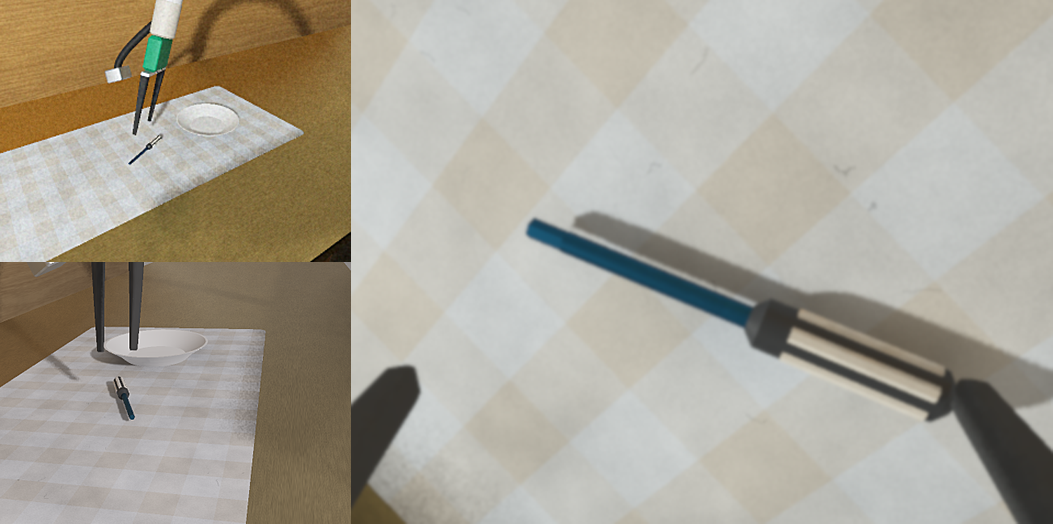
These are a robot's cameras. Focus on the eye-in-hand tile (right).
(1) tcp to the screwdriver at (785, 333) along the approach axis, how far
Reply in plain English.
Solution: The forward offset of the screwdriver at (785, 333) from the gripper's fingertips along the gripper's axis is 1.5 in.
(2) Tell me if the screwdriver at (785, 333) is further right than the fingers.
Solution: yes
